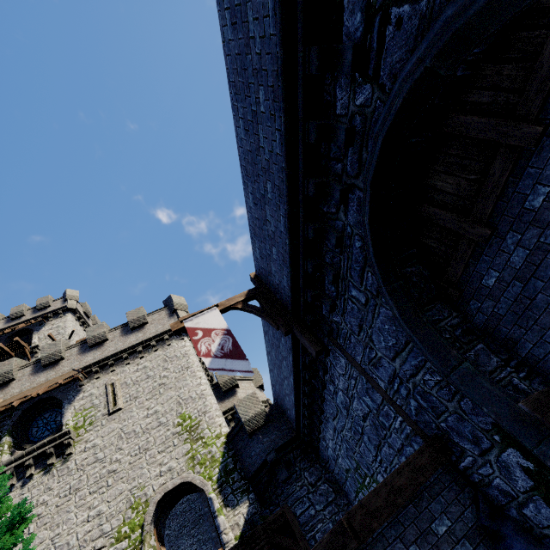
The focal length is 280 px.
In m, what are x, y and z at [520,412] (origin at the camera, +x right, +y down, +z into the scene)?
(3.30, 1.85, 3.70)

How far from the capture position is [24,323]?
1183 inches

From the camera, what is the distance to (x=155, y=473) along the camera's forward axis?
1461 cm

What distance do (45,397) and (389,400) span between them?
2215 cm

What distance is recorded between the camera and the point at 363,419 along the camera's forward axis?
8.00 metres

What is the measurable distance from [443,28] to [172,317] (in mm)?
23085

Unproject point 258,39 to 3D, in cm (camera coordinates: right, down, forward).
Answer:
(-30, -419, 489)

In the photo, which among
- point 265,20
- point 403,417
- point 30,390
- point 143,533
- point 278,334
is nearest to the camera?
point 265,20

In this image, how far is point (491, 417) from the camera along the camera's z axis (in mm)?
3941

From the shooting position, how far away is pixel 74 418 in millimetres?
17141

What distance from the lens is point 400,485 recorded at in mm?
4883

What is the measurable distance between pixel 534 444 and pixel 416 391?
2.06 metres

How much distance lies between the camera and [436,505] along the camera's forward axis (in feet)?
16.4

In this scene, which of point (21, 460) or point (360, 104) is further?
point (21, 460)

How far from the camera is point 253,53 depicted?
5.19m

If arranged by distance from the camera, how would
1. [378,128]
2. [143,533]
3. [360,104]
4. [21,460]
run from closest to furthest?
[378,128] → [360,104] → [143,533] → [21,460]

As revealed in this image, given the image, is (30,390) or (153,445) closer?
(153,445)

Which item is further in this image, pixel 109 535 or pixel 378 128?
pixel 109 535

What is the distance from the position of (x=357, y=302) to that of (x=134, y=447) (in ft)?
54.2

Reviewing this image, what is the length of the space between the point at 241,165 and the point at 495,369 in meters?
7.12

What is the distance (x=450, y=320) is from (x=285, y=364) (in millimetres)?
7387

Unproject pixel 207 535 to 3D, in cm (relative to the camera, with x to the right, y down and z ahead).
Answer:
(-637, 2461, 2595)

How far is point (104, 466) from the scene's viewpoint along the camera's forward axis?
15047mm
